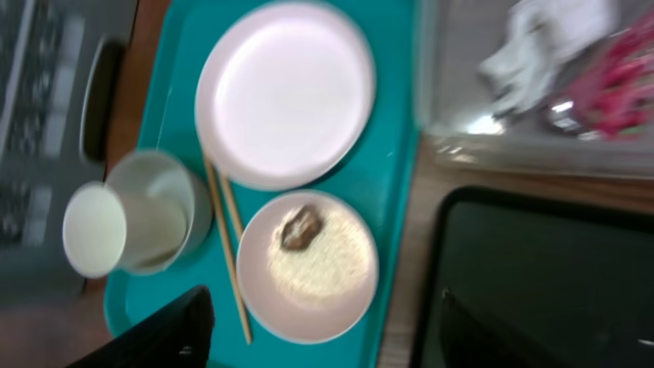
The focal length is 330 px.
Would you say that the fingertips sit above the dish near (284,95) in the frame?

no

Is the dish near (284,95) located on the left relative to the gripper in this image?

yes

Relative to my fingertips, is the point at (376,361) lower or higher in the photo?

lower

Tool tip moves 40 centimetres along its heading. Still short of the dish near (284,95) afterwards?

no

